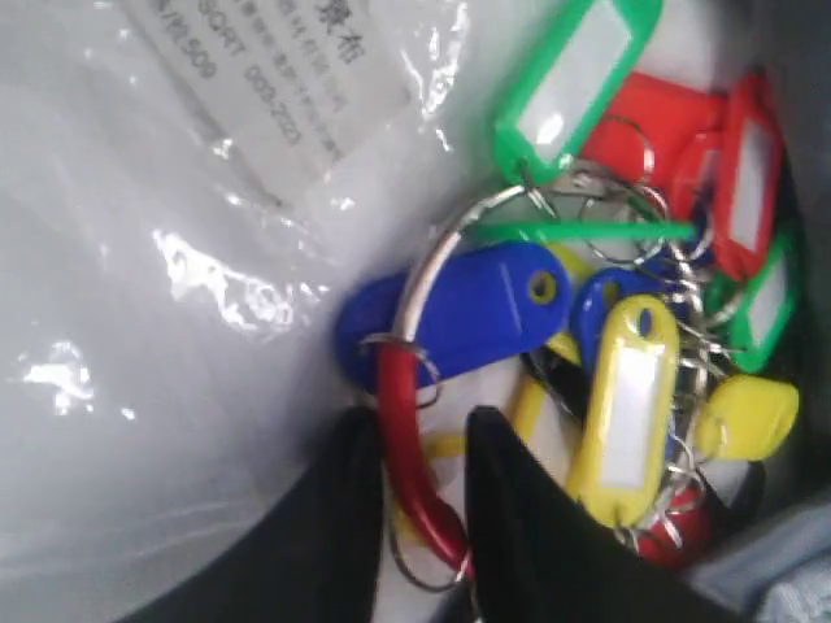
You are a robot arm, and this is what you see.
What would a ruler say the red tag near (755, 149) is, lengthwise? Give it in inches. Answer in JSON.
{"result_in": 1.6}
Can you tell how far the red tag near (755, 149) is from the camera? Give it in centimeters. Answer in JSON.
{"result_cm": 13.5}
